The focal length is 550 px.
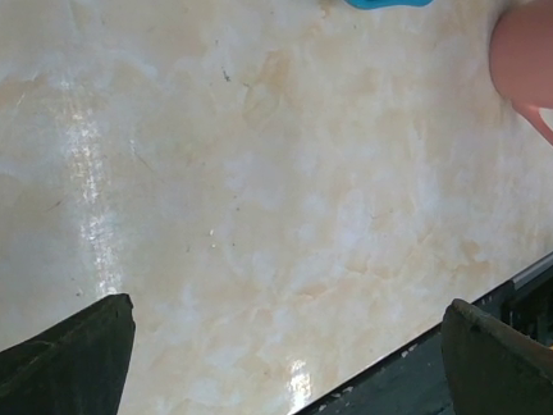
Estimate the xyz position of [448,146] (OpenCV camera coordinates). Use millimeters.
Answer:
(112, -39, 362)

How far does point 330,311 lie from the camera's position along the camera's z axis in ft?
0.996

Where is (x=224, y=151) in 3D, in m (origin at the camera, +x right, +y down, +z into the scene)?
(-0.023, -0.024, 0.244)

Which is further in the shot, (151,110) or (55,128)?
(151,110)

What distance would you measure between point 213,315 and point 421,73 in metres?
0.192

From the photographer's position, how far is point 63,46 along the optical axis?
194mm

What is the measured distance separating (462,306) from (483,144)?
28.4 centimetres

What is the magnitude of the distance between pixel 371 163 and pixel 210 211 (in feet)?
0.365

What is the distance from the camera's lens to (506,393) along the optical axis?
0.103 m

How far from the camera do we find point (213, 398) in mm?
255

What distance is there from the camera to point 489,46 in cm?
38.1

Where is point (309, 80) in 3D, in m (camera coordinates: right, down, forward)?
(0.016, -0.061, 0.273)

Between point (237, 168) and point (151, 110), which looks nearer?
point (151, 110)

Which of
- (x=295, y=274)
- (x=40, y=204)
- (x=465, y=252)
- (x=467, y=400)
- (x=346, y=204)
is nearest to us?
(x=467, y=400)

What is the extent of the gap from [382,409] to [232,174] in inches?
7.58

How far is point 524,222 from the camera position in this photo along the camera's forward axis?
45.3 centimetres

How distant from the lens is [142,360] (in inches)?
8.98

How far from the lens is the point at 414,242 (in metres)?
0.350

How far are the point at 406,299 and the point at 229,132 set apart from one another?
17.5 centimetres

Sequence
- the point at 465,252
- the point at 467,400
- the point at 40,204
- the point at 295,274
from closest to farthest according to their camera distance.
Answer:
the point at 467,400 → the point at 40,204 → the point at 295,274 → the point at 465,252

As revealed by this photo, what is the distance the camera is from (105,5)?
0.663 feet

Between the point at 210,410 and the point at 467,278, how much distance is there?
229mm
